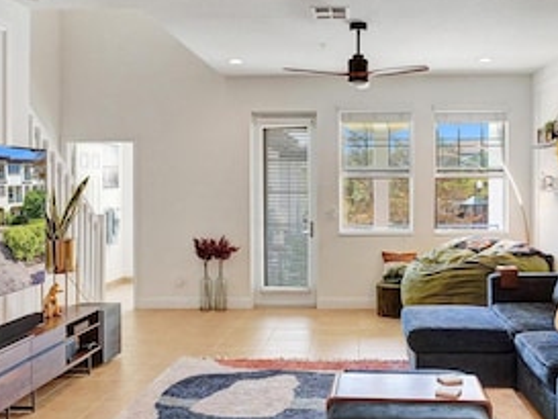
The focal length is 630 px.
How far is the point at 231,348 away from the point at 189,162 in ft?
8.30

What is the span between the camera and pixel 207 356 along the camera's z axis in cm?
523

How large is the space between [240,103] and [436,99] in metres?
2.22

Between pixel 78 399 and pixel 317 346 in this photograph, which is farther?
pixel 317 346

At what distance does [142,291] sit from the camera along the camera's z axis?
7373 millimetres

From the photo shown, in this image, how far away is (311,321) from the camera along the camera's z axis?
6.48 m

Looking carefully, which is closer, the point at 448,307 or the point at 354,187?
the point at 448,307

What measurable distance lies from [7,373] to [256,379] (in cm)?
159

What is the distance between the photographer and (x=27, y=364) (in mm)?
4028

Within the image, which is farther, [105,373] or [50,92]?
[50,92]

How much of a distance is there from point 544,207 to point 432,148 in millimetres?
1402

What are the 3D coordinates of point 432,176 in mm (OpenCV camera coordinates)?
(1769, -377, 7067)

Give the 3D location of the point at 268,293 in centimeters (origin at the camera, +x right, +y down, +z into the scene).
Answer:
(-9, 96, 739)

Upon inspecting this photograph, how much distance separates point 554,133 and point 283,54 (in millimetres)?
2697

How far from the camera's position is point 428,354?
422cm

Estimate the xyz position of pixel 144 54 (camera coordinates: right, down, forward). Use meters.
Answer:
(-1.47, -1.74, 7.22)

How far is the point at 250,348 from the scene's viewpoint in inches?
216

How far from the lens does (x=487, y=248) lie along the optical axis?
620cm

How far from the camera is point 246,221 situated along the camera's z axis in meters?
7.19

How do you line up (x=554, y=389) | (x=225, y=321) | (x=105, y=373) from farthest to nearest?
1. (x=225, y=321)
2. (x=105, y=373)
3. (x=554, y=389)

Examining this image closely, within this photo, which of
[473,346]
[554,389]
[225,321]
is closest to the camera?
[554,389]

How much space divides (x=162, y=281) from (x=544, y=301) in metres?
4.24

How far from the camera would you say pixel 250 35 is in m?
5.21
